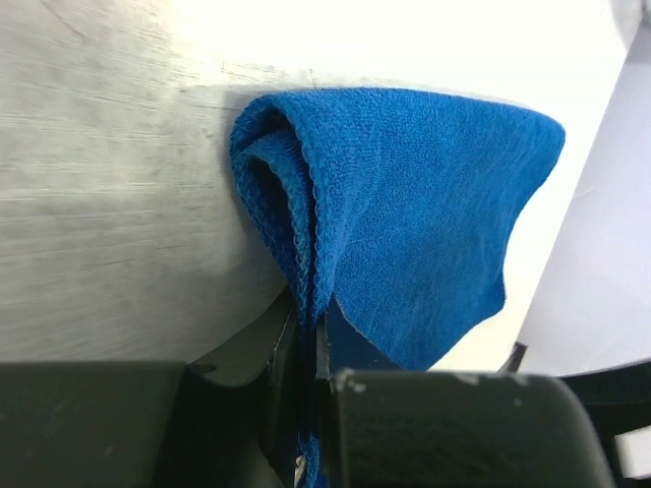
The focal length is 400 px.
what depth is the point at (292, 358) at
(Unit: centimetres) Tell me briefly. The distance between the lens and the point at (292, 358) is 8.2 cm.
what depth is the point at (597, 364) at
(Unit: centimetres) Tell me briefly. The distance between the lens and the point at (597, 364) is 64.3 cm.
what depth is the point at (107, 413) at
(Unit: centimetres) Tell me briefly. The distance between the lens and the point at (107, 413) is 3.1 cm.
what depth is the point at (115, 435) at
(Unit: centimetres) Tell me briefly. The distance between the lens and the point at (115, 435) is 3.0 cm.
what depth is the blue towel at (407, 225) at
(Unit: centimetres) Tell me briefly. The distance between the lens and the blue towel at (407, 225) is 18.2 cm.
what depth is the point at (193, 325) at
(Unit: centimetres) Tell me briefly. The distance between the lens and the point at (193, 325) is 12.2 cm.
